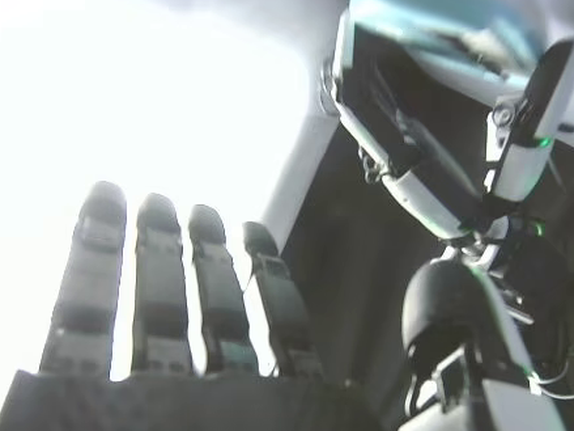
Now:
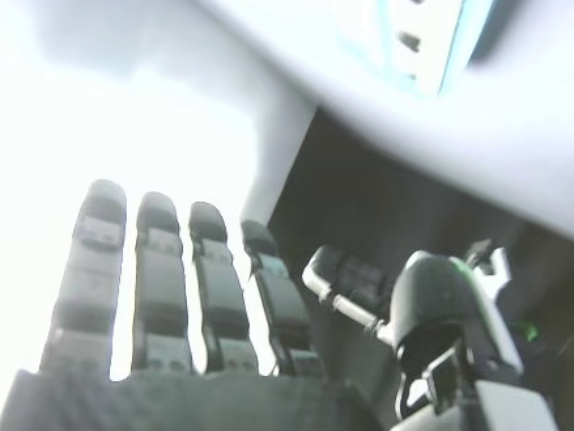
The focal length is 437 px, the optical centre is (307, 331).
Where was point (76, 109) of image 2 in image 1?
[140, 32]
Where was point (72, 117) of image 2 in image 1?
[136, 40]
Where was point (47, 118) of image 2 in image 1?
[112, 41]
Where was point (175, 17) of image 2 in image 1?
out of view
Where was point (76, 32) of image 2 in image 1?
out of view
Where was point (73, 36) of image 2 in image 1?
out of view
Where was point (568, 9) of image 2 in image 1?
out of view
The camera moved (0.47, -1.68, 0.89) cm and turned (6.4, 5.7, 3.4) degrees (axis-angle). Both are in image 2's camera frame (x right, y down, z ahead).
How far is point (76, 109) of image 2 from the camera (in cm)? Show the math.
Same point in image 1: (140, 32)
Lens distortion: too large to triangulate
Depth ≈ 42.9 cm
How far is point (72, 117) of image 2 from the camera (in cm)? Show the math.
Same point in image 1: (136, 40)
Lens distortion: too large to triangulate
Depth ≈ 43.0 cm
